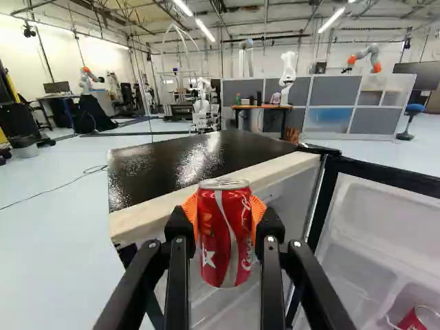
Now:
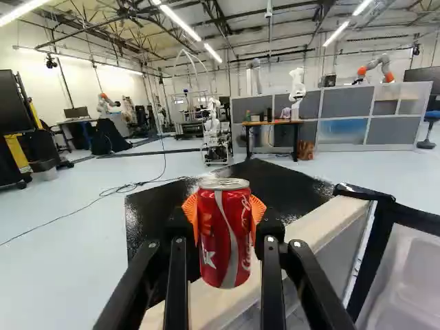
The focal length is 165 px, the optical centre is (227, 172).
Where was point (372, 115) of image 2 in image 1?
[358, 105]
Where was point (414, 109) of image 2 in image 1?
[396, 101]
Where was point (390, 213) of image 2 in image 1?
[336, 164]
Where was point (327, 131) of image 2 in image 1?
[314, 119]
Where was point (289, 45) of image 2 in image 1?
[284, 28]
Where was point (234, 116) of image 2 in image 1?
[224, 99]
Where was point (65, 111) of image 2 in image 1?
[45, 85]
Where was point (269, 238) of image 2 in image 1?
on the gripper
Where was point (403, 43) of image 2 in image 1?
[395, 36]
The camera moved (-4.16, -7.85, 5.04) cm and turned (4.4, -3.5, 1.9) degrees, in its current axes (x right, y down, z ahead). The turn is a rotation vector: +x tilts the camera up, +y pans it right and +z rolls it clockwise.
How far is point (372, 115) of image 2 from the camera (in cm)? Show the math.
In image 1: (358, 105)
Lens distortion: small
With the camera's turn undone = (358, 105) rotated by (-4.4, 3.5, -1.9) degrees = (369, 112)
Parallax in x = 369 - 372 = -3 px, too small to triangulate
Depth ≈ 296.1 cm
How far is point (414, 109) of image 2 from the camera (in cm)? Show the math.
In image 1: (396, 101)
Lens distortion: too large to triangulate
Depth ≈ 279.1 cm
